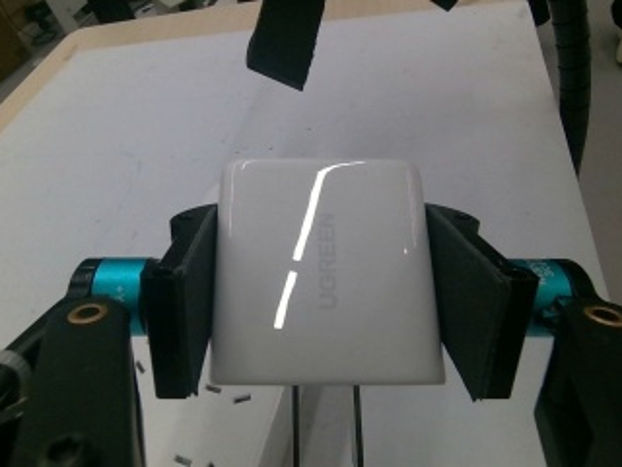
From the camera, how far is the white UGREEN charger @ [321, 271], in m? The white UGREEN charger @ [321, 271] sits about 0.079m away.
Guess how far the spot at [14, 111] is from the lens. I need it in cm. The depth is 44.0cm.
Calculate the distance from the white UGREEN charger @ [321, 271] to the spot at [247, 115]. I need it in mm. About 297mm.
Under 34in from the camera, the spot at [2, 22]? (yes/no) No
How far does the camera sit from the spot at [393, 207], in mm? The camera is 84mm from the spot at [393, 207].
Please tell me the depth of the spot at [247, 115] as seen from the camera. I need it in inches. About 13.8in from the camera.
